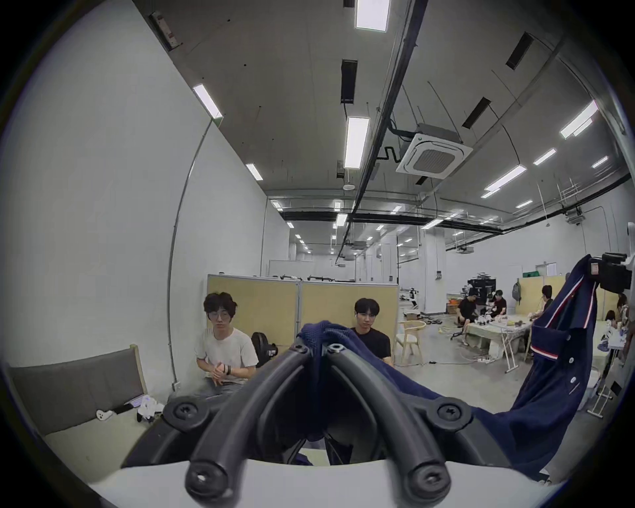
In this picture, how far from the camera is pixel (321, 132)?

4.45 m.

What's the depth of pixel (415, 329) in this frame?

2.70 m.

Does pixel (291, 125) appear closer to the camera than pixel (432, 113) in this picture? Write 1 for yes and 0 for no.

0

